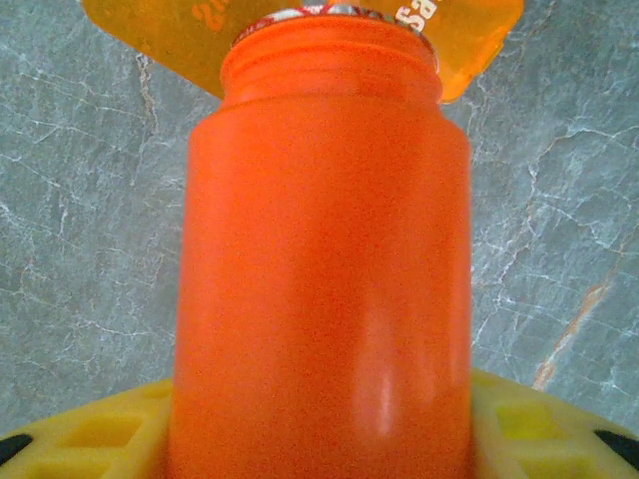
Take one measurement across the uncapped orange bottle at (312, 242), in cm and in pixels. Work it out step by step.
Real size ≈ 4.8 cm
Edges: (184, 242), (469, 242)
Size in pixels = 469 - 184 = 285 px
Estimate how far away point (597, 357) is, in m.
0.140
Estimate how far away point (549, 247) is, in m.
0.128
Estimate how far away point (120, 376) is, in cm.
14.6
